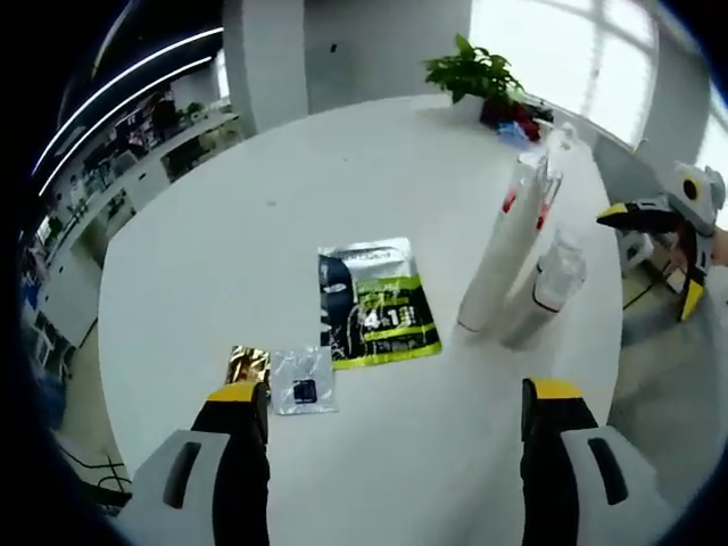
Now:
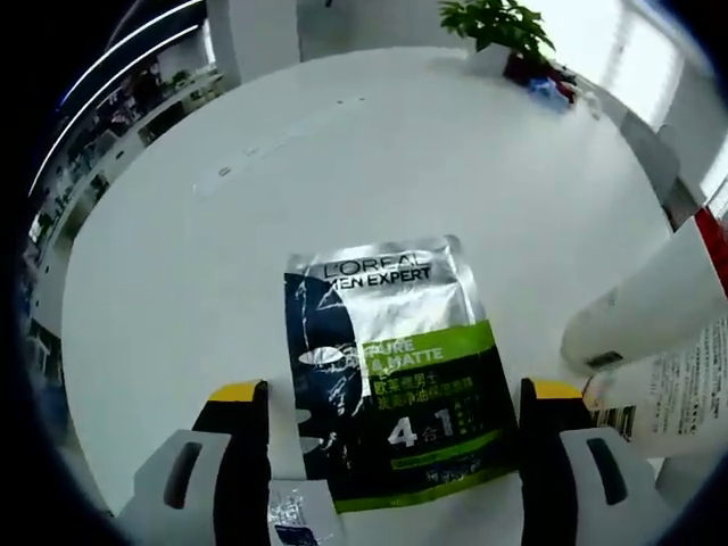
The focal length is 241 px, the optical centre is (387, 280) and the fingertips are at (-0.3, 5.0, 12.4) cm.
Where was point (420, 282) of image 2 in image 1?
[385, 258]
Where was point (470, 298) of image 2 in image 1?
[410, 266]
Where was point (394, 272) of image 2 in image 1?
[372, 254]
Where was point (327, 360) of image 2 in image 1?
[338, 289]
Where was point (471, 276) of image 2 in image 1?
[412, 256]
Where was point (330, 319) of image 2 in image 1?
[340, 272]
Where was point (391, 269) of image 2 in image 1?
[371, 253]
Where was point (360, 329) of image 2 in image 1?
[354, 276]
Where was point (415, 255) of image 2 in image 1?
[383, 248]
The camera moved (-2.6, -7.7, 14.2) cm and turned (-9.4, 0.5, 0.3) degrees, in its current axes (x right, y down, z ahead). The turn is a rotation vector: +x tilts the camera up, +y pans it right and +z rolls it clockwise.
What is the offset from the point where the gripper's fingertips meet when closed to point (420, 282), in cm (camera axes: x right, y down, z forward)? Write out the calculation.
Same point in image 1: (385, 258)
Lens distortion: small
With the camera's turn undone = (385, 258) rotated by (9.4, -0.5, -0.3) degrees = (383, 217)
Parallax in y = 217 − 282 = -65 px
Pixels from centre = 217 − 280 = -63 px
Depth = (focal length × move down − pixels from centre × move ahead) / parallax = (241 × (-7.7) − (-63) × 14.2) / (-65) = (-1855.7 − (-894.6)) / (-65) = -961.1 / (-65) = 14.8 cm
Right of the camera = (x − centre x) × depth / focal length = (420 − 387) × 14.8 / 241 = 2.0 cm
Down from the camera = (y − centre y) × depth / focal length = (282 − 280) × 14.8 / 241 = 0.1 cm
From the fingertips = (right, down, depth) − fingertips = (2.0, 0.1, 14.8) − (-0.3, 5.0, 12.4) = (2.3, -4.9, 2.4) cm
Is that point where the fingertips would close? no
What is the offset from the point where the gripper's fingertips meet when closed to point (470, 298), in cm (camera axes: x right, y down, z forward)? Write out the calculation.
Same point in image 1: (410, 266)
Lens distortion: small
With the camera's turn undone = (410, 266) rotated by (9.4, -0.5, -0.3) degrees = (408, 225)
Parallax in y = 225 − 298 = -73 px
Pixels from centre = 225 − 280 = -55 px
Depth = (focal length × move down − pixels from centre × move ahead) / parallax = (241 × (-7.7) − (-55) × 14.2) / (-73) = (-1855.7 − (-781)) / (-73) = -1074.7 / (-73) = 14.7 cm
Right of the camera ≈ 5.3 cm
Down from the camera ≈ 1.1 cm
From the fingertips = (right, down, depth) − fingertips = (5.3, 1.1, 14.7) − (-0.3, 5.0, 12.4) = (5.6, -3.9, 2.3) cm
Is that point where the fingertips would close? no
